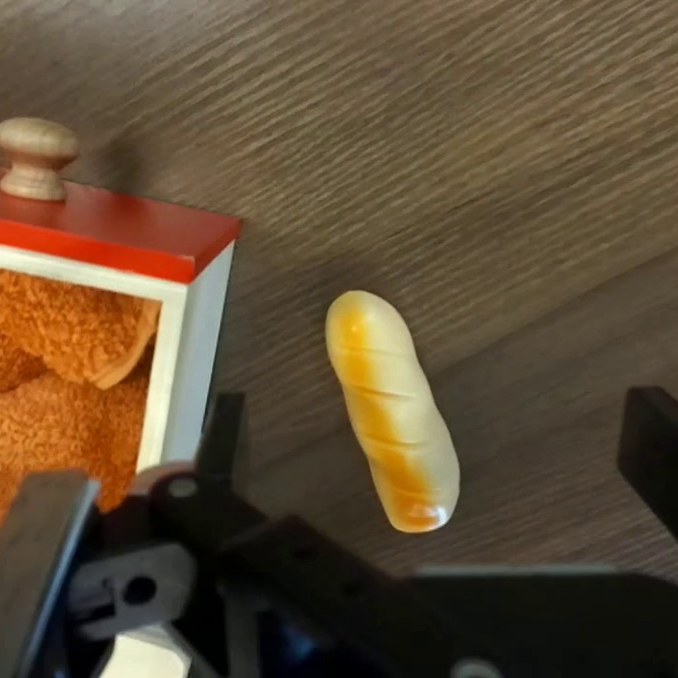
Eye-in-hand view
1. Looking at this photo, is the orange cloth at pixel column 5, row 378 or the bread roll at pixel column 398, row 425 farther from where the picture was taken? Reply in plain English.
The bread roll, by depth.
2. how wide the bread roll at pixel column 398, row 425 is, in cm? A rough figure will do. Reply in plain English.
Looks like 3 cm.
3. What is the real-world size of the bread roll at pixel column 398, row 425 at its longest, in cm? A rough figure will do. Reply in plain English.
It comes to about 10 cm.
